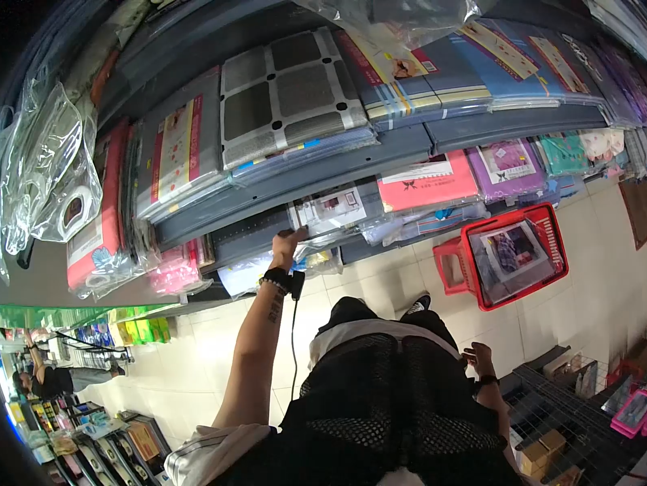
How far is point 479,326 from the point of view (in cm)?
132.6

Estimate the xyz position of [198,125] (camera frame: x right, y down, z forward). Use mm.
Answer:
(-240, -218, 388)

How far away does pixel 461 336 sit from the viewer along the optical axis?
53.49 inches

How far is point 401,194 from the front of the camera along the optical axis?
62.4 cm

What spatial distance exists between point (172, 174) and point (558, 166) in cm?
111.0

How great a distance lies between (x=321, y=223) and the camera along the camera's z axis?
0.707 m

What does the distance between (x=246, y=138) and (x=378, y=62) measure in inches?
10.90

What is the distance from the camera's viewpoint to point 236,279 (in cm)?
112.5

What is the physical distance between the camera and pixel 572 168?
0.517 meters

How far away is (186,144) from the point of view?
389 mm

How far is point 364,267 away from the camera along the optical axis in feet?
4.854

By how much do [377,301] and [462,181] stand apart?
39.63 inches

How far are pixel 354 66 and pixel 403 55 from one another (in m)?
0.105

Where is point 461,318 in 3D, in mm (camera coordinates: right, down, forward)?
(870, 486, 1355)

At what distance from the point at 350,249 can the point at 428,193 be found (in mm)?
879

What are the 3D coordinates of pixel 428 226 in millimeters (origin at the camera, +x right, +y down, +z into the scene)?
(573, -94, 1285)

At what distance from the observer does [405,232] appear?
1283mm

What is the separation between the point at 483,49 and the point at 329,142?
0.420 metres
